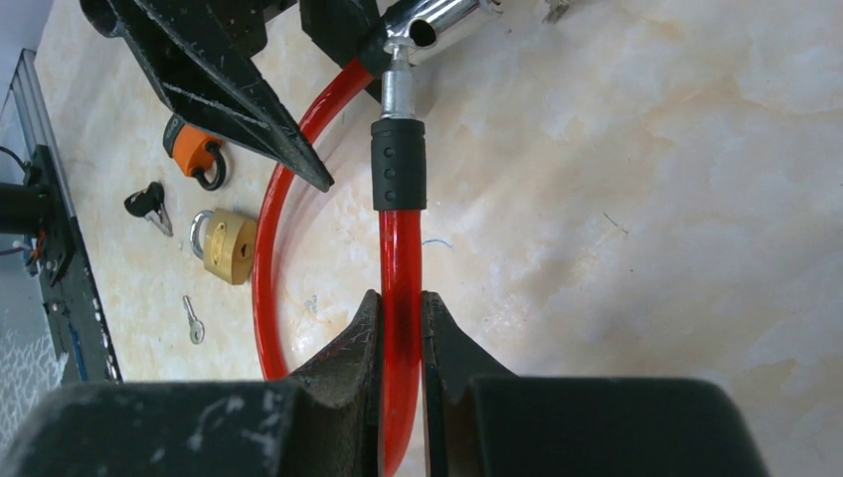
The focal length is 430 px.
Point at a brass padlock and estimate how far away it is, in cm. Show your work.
Position in the image: (227, 248)
Endpoints: (215, 274), (228, 211)
Size in pixels = √((228 − 215)² + (274 − 211)²) = 64 px
Real size ≈ 4.6 cm
Depth = focal length × real size / size in pixels = 430 × 4.6 / 64 = 30.9 cm
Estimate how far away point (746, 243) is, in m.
0.150
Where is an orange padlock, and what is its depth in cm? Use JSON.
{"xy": [191, 146], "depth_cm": 32.9}
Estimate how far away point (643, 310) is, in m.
0.167
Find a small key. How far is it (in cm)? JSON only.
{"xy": [197, 328], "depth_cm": 34.6}
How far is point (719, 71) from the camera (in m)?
0.157
